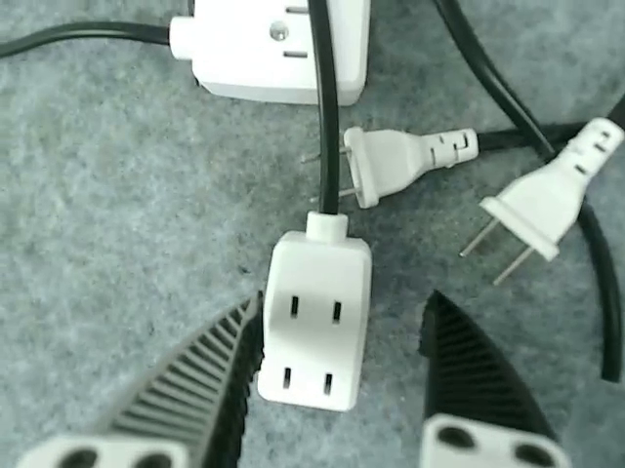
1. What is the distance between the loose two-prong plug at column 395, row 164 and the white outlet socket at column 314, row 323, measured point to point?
about 4.8 cm
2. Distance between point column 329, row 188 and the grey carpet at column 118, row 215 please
about 7.3 cm
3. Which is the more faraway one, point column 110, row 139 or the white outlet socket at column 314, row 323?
point column 110, row 139
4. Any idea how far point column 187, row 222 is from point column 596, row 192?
about 12.0 cm
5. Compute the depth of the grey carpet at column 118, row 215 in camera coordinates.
about 14.4 cm
